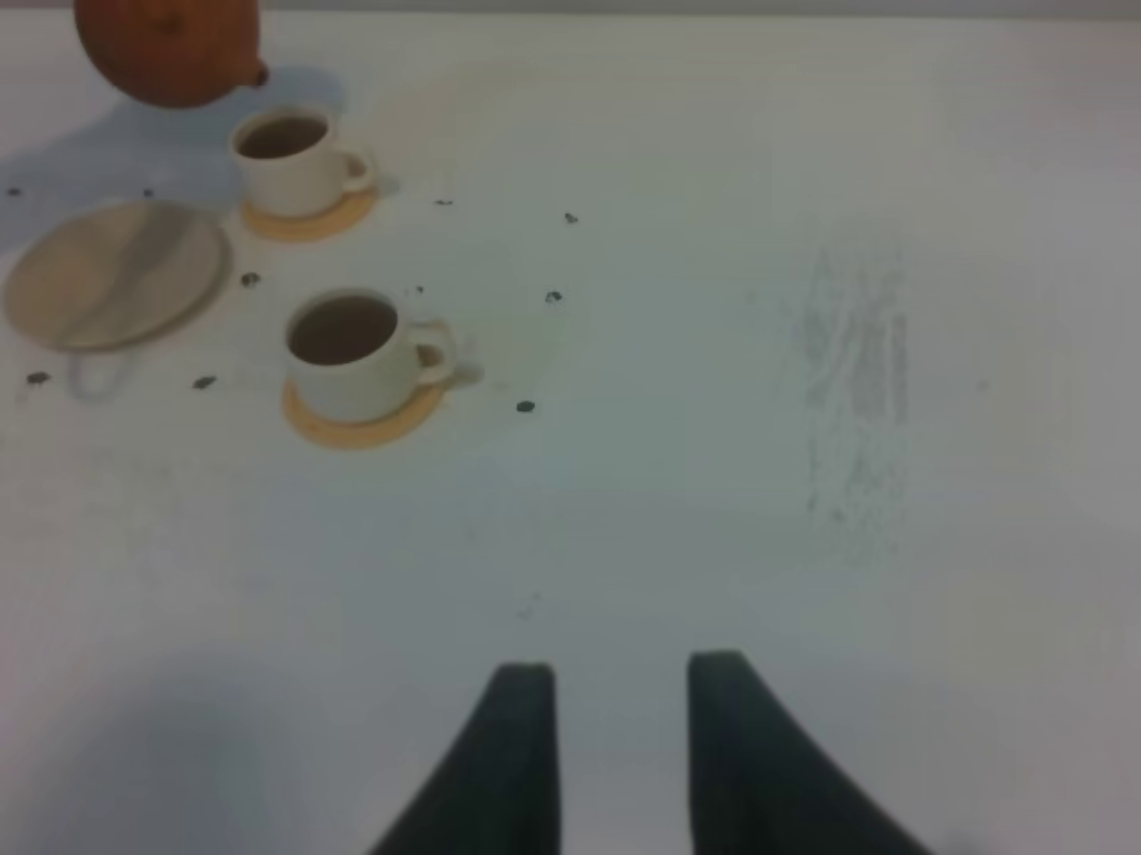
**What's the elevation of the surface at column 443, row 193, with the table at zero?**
0.0 centimeters

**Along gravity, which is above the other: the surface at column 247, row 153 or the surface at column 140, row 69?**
the surface at column 140, row 69

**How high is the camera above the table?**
35.0 centimeters

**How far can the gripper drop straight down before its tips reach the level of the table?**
24.0 centimeters

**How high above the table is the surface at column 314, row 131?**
3.7 centimeters

